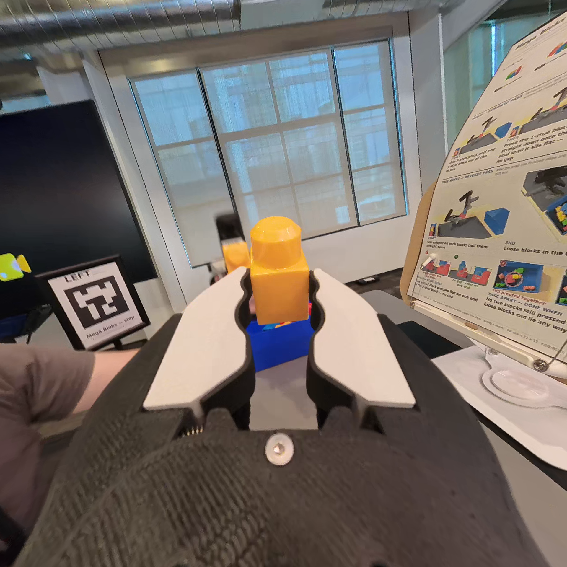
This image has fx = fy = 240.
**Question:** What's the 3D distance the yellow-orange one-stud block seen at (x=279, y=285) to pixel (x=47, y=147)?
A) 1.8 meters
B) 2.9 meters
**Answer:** A

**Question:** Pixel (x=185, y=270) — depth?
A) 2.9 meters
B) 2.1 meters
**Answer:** A

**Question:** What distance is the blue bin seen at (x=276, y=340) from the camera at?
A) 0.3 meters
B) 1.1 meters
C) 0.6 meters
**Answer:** C

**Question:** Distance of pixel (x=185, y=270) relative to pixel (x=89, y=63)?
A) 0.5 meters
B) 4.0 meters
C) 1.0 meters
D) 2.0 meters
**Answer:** D

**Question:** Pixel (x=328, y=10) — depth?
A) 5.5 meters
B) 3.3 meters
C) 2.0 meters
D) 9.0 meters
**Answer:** C

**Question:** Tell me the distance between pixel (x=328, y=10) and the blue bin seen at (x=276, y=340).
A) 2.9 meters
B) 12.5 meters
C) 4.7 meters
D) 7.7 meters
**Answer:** A

